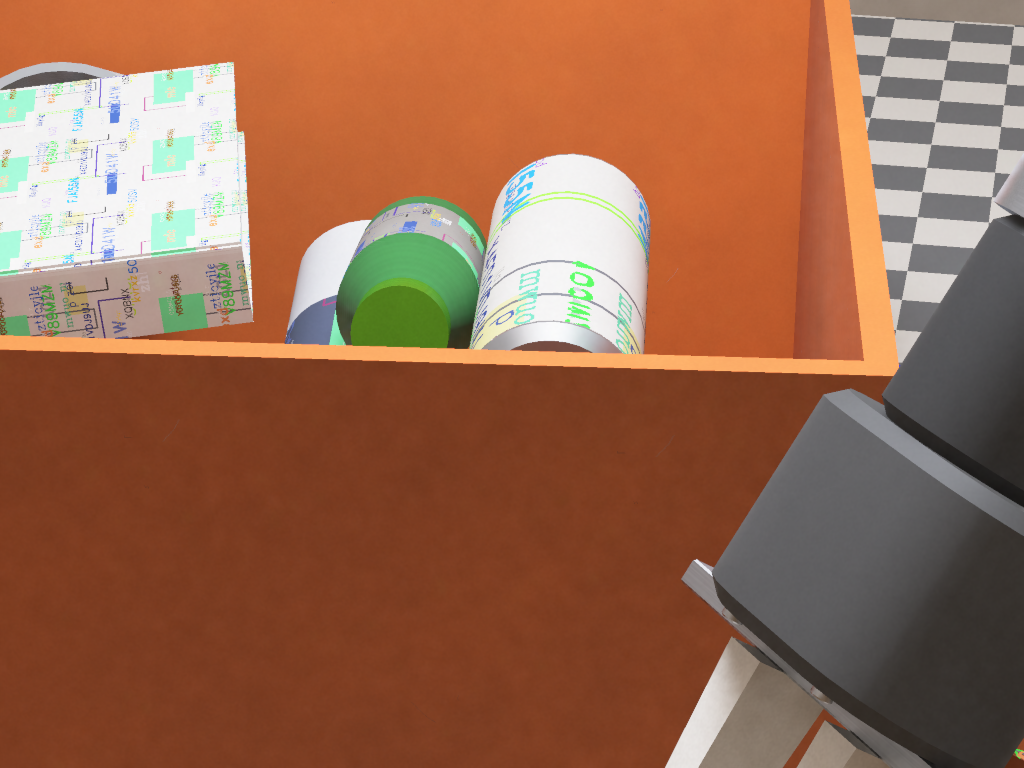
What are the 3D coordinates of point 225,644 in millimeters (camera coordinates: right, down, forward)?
(-73, 66, 742)

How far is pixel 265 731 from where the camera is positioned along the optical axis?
29.61 inches

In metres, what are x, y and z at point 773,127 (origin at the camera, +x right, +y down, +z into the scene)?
(0.097, -0.095, 1.088)

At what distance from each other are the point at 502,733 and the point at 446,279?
20.6 centimetres

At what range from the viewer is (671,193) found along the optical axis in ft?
3.614

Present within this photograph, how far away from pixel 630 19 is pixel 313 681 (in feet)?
1.316

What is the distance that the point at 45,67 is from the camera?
0.987m

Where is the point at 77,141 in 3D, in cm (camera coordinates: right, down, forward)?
(-13.6, -7.6, 91.6)

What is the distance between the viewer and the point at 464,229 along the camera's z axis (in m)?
0.974

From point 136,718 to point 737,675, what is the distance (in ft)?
0.691

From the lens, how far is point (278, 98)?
3.593 feet

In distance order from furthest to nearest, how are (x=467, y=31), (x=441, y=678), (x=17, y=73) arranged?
(x=467, y=31) > (x=17, y=73) > (x=441, y=678)

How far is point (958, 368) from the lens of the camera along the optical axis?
1.860 ft

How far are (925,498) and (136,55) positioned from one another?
0.594 m

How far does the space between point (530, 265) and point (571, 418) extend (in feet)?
0.612

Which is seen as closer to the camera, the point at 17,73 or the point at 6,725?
the point at 6,725

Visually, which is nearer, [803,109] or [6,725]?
[6,725]

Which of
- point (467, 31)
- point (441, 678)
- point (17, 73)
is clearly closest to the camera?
point (441, 678)

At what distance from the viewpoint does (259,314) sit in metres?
1.133

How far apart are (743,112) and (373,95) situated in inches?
5.43

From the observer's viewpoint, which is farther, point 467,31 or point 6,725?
point 467,31

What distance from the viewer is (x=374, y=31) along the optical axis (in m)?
1.082

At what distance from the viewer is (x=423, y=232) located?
0.935m
